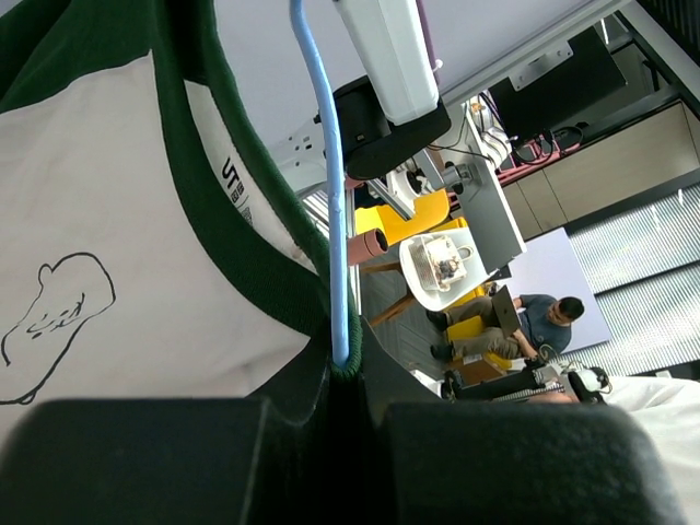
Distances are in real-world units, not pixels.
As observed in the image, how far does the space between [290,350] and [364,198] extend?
142.1 centimetres

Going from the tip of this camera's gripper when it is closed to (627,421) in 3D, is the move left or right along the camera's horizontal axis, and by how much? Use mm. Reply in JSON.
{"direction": "right", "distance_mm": 23}

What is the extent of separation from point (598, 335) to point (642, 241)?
1.025m

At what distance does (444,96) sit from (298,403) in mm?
789

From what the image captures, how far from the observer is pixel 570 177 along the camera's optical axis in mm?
4243

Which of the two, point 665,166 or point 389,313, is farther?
point 665,166

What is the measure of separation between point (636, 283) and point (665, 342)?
0.547 m

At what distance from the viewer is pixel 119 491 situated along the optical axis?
30mm

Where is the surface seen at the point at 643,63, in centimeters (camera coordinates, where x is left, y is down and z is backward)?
(-306.7, -212.9, -442.8)

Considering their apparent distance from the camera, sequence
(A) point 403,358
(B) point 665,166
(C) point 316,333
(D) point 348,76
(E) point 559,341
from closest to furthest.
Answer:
(C) point 316,333, (D) point 348,76, (A) point 403,358, (E) point 559,341, (B) point 665,166

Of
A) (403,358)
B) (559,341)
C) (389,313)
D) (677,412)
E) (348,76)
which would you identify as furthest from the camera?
(559,341)

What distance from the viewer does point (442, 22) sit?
0.671 metres

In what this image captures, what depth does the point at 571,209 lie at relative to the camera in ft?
13.743

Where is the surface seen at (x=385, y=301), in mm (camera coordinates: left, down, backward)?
(-226, 232, -2854)

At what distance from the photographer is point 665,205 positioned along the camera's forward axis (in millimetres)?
3829

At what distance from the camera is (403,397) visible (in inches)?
3.05

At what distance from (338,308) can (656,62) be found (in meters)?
5.607

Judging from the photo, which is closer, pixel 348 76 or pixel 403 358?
pixel 348 76

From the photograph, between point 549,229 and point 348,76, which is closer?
point 348,76

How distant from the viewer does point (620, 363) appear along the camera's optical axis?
3518mm

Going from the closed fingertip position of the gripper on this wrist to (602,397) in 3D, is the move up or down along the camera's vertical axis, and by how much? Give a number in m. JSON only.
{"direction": "down", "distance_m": 0.245}

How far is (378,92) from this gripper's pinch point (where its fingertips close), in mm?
309

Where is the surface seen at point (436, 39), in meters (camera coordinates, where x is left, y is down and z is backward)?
(-0.140, -0.372, -0.693)

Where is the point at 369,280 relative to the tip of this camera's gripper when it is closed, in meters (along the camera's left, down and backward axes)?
(-0.115, 0.071, -2.635)

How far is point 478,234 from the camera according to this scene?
3.306ft

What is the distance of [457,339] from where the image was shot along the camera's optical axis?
11.091ft

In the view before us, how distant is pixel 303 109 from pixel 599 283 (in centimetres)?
386.3
